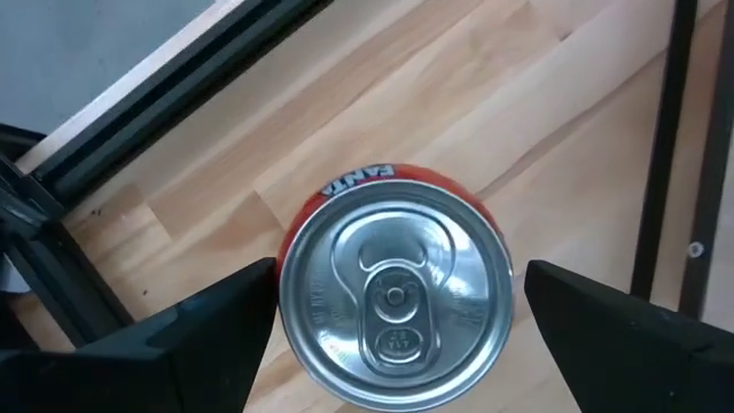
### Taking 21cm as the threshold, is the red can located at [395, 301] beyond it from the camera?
no

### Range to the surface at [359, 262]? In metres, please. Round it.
0.09m

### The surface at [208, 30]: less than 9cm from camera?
no

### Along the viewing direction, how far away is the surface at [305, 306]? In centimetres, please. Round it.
9cm

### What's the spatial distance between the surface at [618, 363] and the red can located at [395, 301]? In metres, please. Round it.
0.05m

